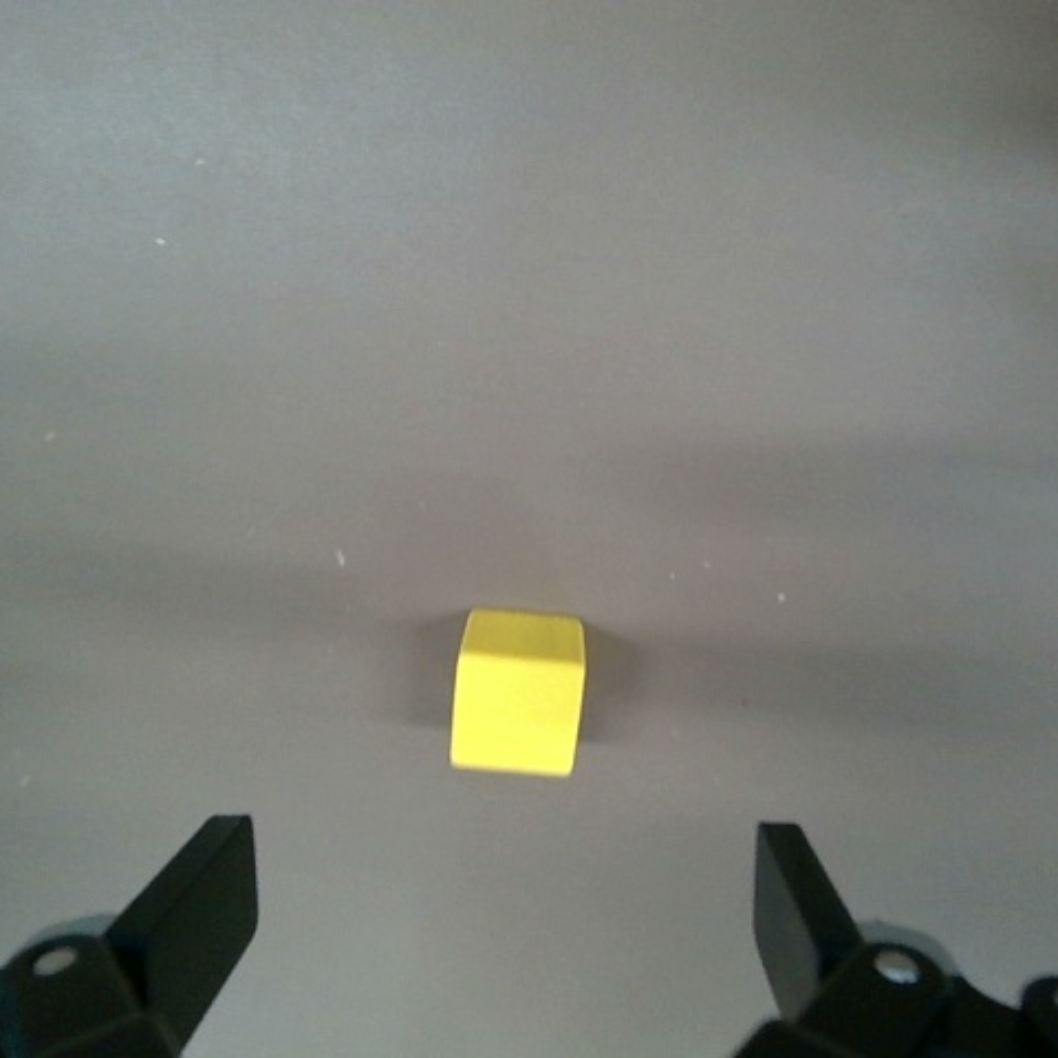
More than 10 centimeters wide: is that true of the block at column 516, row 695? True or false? false
